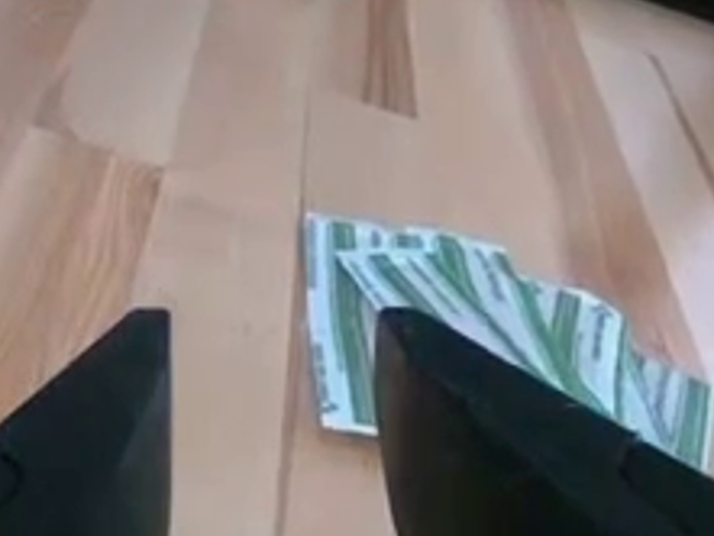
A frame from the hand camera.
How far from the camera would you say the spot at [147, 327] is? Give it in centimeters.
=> Looks like 10.1 cm.
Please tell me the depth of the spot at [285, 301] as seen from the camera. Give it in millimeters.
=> 293 mm.
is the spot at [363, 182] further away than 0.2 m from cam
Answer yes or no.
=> yes
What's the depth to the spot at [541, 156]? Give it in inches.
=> Approximately 16.3 in.
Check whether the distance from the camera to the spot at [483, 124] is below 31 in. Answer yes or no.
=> yes
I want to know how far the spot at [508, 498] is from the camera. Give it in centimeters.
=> That's 7.8 cm.
